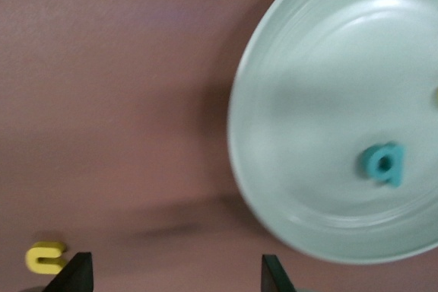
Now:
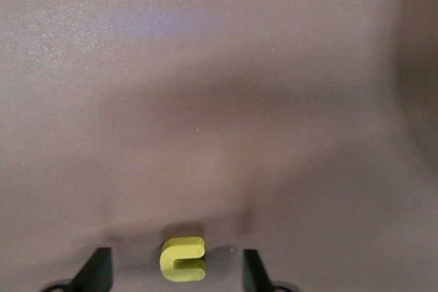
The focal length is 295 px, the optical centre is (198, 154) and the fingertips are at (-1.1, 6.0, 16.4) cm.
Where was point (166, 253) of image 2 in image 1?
[31, 252]
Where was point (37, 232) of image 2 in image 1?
out of view
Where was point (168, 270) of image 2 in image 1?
[32, 264]
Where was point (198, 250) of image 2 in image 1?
[56, 252]
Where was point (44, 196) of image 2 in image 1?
out of view
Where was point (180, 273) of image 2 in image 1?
[41, 267]
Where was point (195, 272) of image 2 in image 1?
[53, 267]
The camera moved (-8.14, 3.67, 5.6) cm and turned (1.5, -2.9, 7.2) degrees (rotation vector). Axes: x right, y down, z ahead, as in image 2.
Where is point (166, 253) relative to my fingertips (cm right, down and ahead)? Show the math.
Match in image 1: (31, 252)
Lens distortion: small
Corrected for the turn = (31, 252) rotated by (-1.5, 2.9, -7.2) degrees = (62, 277)
Disparity in x = 62 - 166 = -104 px
Pixels from centre = 62 - 198 = -136 px
Depth = (focal length * move right - pixels from centre * move ahead) / disparity = (295 * (-8.14) - (-136) * 5.6) / (-104) = (-2401.3 - (-761.6)) / (-104) = -1639.7 / (-104) = 15.8 cm
Right of the camera = (x - centre x) * depth / focal length = (166 - 198) * 15.8 / 295 = -1.7 cm
Down from the camera = (y - centre y) * depth / focal length = (253 - 154) * 15.8 / 295 = 5.3 cm
From the fingertips = (right, down, depth) - fingertips = (-1.7, 5.3, 15.8) - (-1.1, 6.0, 16.4) = (-0.6, -0.7, -0.6) cm
Between the fingers? yes
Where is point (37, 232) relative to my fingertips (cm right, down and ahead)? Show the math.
Match in image 1: out of view, so can't triangulate
Estimated depth: about 15.7 cm
Right of the camera = (x - centre x) * depth / focal length = (37 - 198) * 15.7 / 295 = -8.6 cm
Down from the camera = (y - centre y) * depth / focal length = (232 - 154) * 15.7 / 295 = 4.2 cm
From the fingertips = (right, down, depth) - fingertips = (-8.6, 4.2, 15.7) - (-1.1, 6.0, 16.4) = (-7.5, -1.8, -0.7) cm
Between the fingers? no
